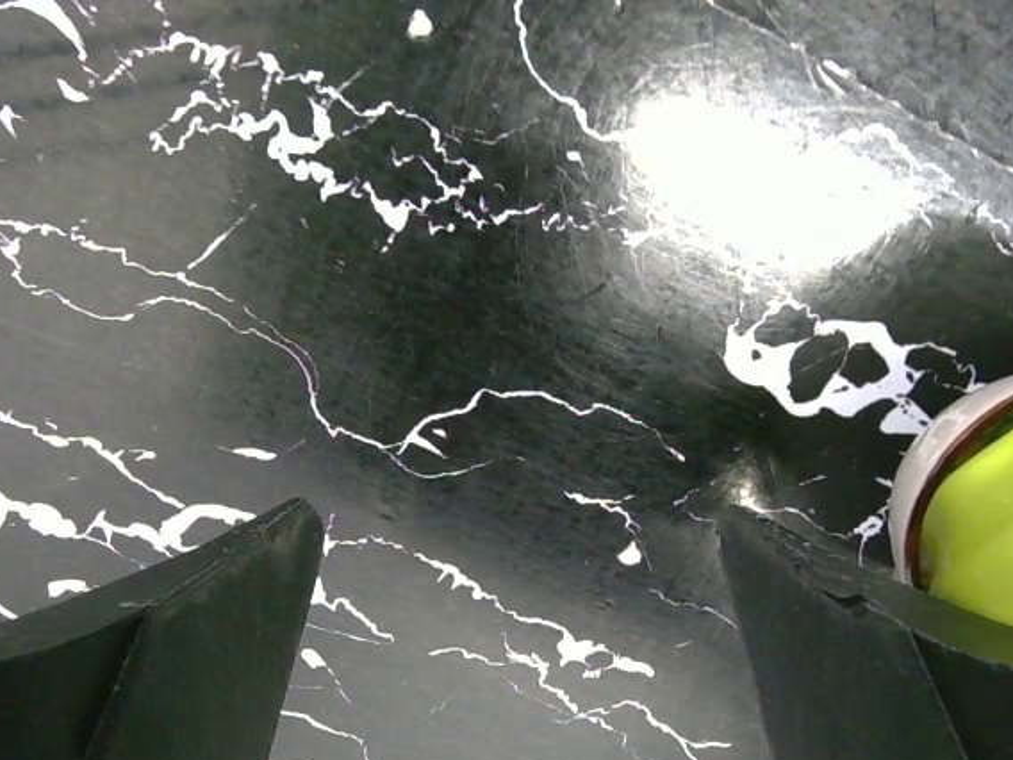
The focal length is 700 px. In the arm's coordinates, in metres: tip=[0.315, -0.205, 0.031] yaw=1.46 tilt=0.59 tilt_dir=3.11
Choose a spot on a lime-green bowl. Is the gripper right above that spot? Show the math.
Lime-green bowl: pixel (1010, 530)
Going straight down, the gripper lands at: (527, 491)
Gap right in the picture ~ 0.065 m
Gap up in the picture ~ 0.025 m, after correcting for the viewing angle (in raw pixels, the point is below the landing spot)
Picture right, in the arm's axes = (cos(yaw), sin(yaw)) = (cos(1.46), sin(1.46)) = (0.111, 0.994)
Picture up, in the arm's axes = (-sin(yaw), cos(yaw)) = (-0.994, 0.111)
Move = gap right * picture right + gap up * picture up = 0.065 * (0.111, 0.994) + 0.025 * (-0.994, 0.111) = (-0.018, 0.067) m
New position = tip + move = (0.315, -0.205) + (-0.018, 0.067) = (0.297, -0.138) m
Distance to move = sqrt((-0.018)**2 + 0.067**2) = 0.069 m
Lined up (within 0.02 m)? 0.069 >= 0.02, so no
